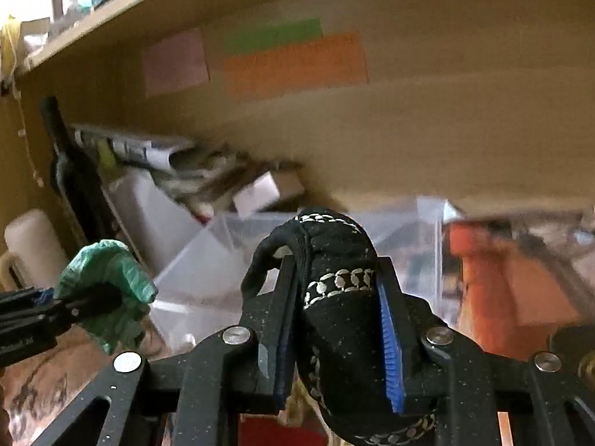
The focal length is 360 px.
Treating the image as a 2D array with row 0 at the bottom, is the orange note at x=331, y=60 in a lower-numbered row than the dark bottle at x=75, y=178? No
If the image were flipped so that up becomes down, which side of the dark bottle at x=75, y=178 would the orange note at x=331, y=60 be on, right or left? Right
Seen from the camera, does reaching the orange note at x=331, y=60 from its left put the hand between the dark bottle at x=75, y=178 and the orange note at x=331, y=60? Yes
